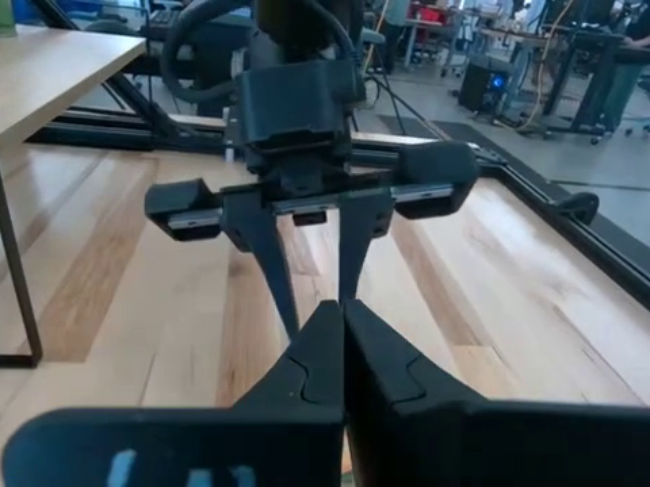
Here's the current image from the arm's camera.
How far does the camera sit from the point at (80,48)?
That's 430 millimetres.
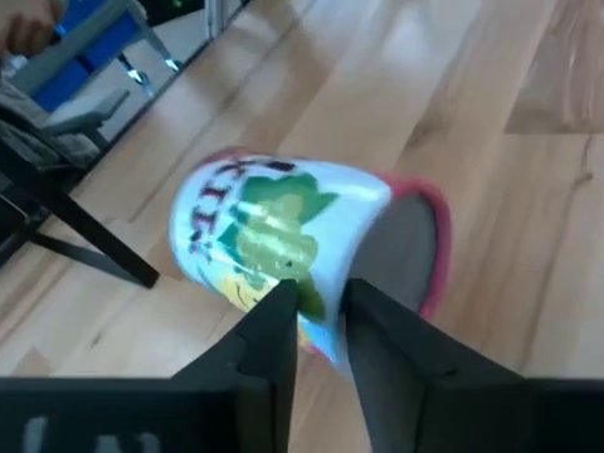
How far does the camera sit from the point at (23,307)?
That's 295 millimetres.
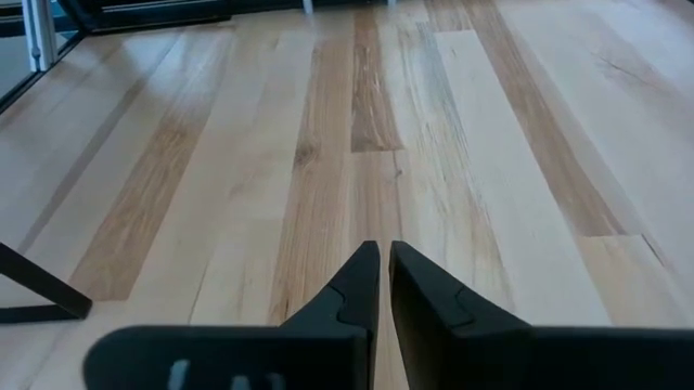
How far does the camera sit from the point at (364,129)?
That's 291 millimetres.
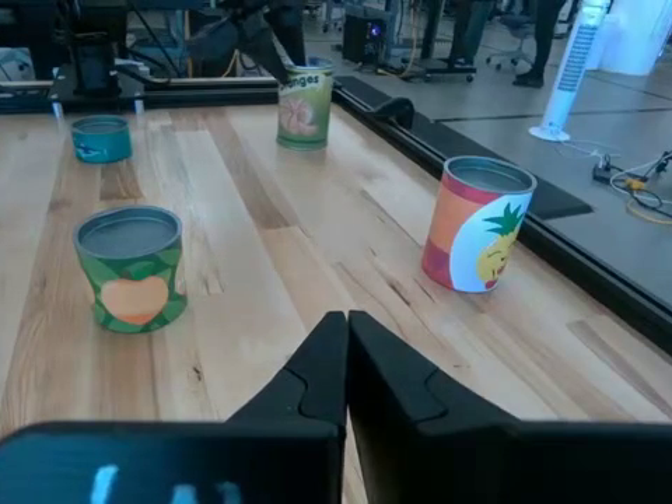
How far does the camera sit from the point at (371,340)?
That's 87 millimetres.
